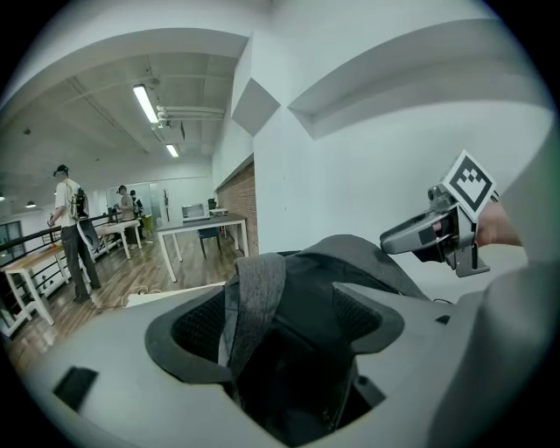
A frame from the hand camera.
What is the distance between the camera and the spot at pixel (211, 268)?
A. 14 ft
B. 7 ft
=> B.
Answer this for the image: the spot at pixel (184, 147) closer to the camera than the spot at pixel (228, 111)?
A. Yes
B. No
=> B.
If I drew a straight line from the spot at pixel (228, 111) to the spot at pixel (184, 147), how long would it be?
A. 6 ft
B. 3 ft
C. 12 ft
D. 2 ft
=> C.
